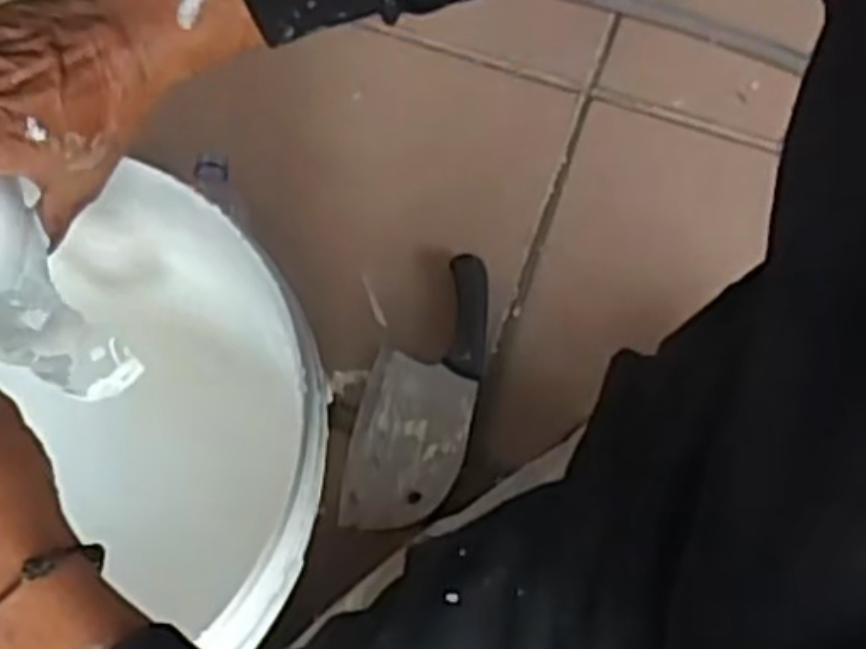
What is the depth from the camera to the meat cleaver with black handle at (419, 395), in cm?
86.7
